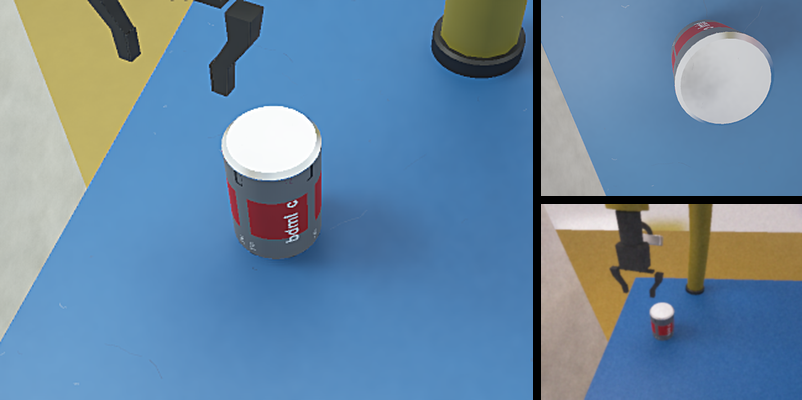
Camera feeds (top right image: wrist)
the point at (571, 153) to the point at (559, 3) depth separation = 27 inches.
Euclidean the point at (551, 80)–the can near (720, 73) = 34 inches.
distance from camera to the can near (720, 73) = 7 inches.
distance from camera to the point at (551, 80) = 35 inches.
est. distance the point at (759, 16) to the point at (584, 23) = 8 inches.
estimated depth of the point at (688, 21) = 11 inches.
